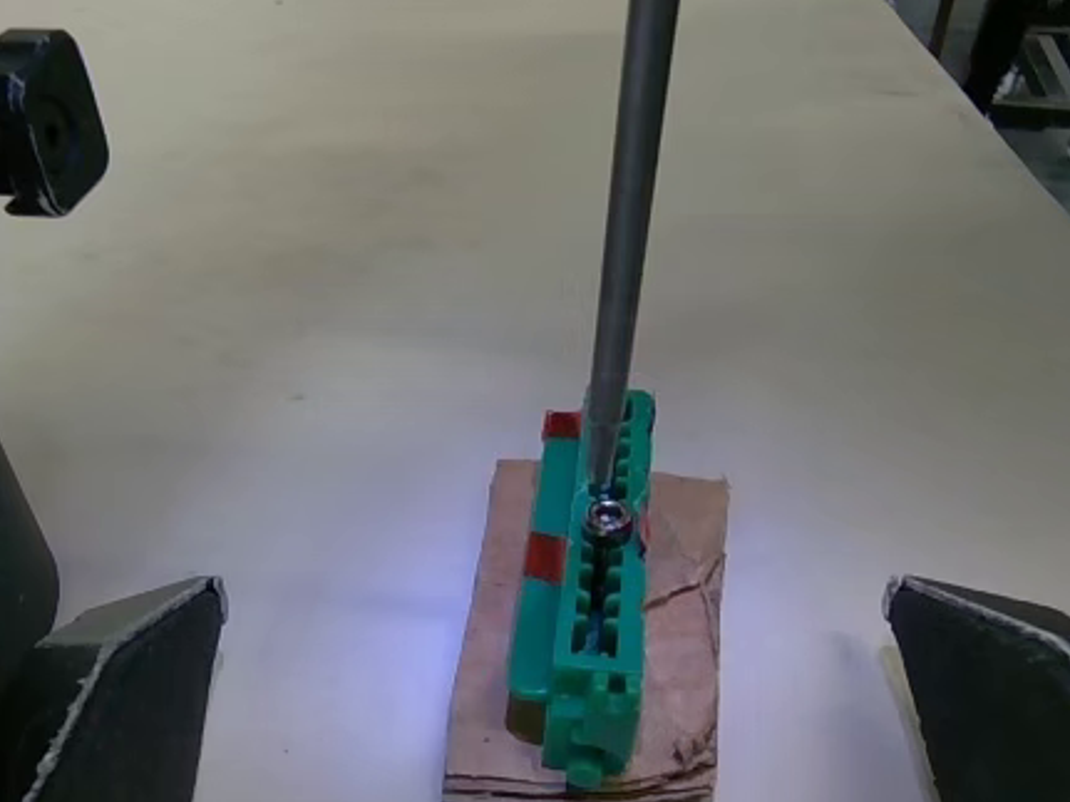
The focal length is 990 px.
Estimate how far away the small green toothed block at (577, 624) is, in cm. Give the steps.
Physical size ≈ 3.4 cm
Endpoints: (570, 785), (585, 455)
Apparent size = sqrt((585 - 570)^2 + (785 - 455)^2) = 330 px
Distance = focal length * physical size / apparent size = 990 * 3.4 / 330 = 10.2 cm
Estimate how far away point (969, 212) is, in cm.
17.6
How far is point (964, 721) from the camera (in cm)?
8.5
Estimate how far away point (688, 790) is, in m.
0.095
